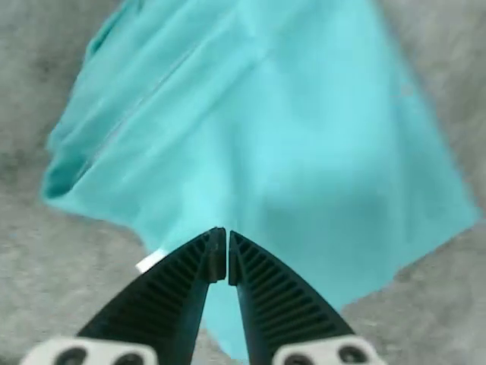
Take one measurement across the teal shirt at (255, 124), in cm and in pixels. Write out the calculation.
Physical size ≈ 19.0 cm
Edge pixels: (81, 72), (464, 188)
Apparent size = √((464 − 81)² + (188 − 72)²) = 400 px
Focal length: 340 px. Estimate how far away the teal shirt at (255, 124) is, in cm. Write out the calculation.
Distance = focal length × physical size ÷ apparent size = 340 × 19.0 ÷ 400 = 16.1 cm
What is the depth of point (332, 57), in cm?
14.2
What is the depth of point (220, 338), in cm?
21.3
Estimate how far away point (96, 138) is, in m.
0.153
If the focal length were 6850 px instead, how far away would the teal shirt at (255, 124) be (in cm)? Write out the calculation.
Distance = focal length × physical size ÷ apparent size = 6850 × 19.0 ÷ 400 = 325.4 cm
